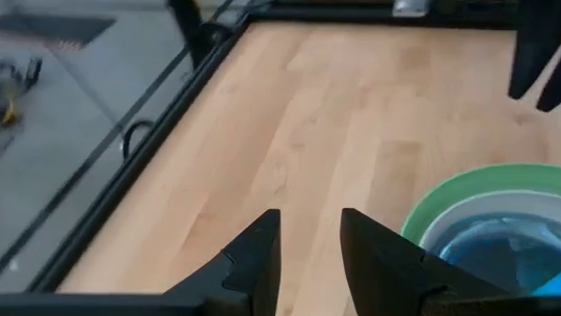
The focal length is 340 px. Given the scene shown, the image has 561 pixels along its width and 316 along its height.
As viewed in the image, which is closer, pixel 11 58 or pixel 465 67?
pixel 465 67

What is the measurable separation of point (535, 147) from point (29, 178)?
2453 millimetres

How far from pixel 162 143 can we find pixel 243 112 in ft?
0.439

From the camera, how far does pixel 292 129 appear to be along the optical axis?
495 mm

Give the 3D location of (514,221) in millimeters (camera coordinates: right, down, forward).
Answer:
(220, 60, 312)

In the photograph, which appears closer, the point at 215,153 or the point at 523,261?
the point at 523,261

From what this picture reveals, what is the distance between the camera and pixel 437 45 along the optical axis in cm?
58.4

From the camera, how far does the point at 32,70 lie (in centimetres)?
288.4

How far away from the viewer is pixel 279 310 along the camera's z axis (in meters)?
0.323

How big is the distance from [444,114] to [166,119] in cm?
41.0

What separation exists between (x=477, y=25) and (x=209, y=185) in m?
0.539

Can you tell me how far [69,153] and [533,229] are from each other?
7.913 ft

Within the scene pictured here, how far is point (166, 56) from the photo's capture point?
2.762 metres

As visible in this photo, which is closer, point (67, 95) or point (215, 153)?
point (215, 153)

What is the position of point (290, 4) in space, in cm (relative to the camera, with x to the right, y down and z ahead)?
(2.1, -32.8, 73.2)

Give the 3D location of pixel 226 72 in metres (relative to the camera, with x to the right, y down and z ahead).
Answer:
(-0.098, -0.156, 0.621)

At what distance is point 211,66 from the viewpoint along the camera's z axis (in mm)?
620

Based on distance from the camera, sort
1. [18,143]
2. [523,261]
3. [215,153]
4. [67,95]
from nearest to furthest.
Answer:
1. [523,261]
2. [215,153]
3. [18,143]
4. [67,95]

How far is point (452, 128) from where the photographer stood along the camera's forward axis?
451 mm

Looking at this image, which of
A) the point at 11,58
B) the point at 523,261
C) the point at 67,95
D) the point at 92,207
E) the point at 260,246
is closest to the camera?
the point at 260,246

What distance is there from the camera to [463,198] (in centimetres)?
33.5

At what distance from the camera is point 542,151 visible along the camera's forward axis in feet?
1.328

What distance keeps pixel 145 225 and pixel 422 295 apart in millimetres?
411
